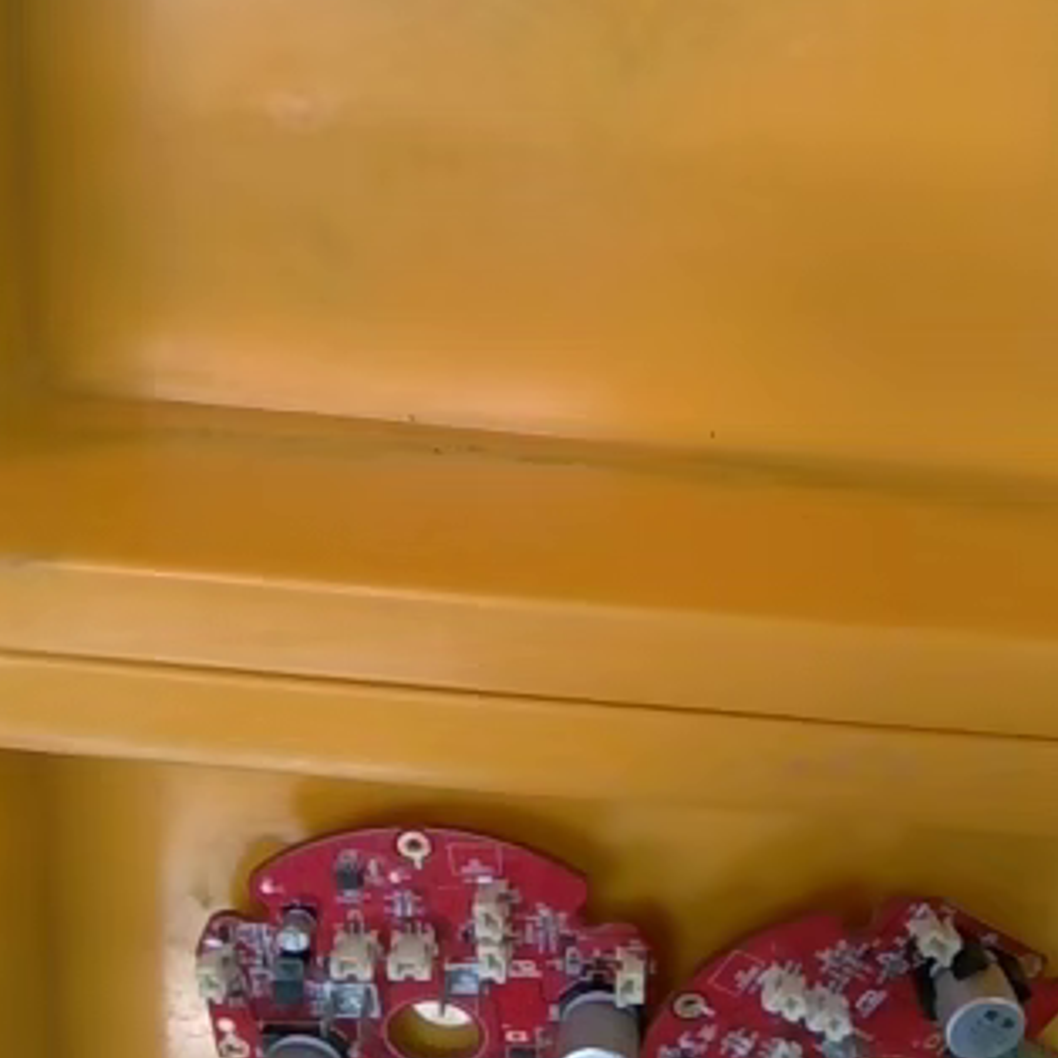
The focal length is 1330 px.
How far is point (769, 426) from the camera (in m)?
0.24
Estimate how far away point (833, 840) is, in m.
0.27
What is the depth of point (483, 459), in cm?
23.4
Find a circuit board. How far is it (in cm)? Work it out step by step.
Pixel: (463, 972)
Endpoints: (213, 913), (559, 1026)
Apparent size = √((559 - 213)² + (1026 - 913)²) = 364 px
Real size ≈ 7.2 cm
Distance = focal length · real size / apparent size = 1330 · 7.2 / 364 = 26.3 cm
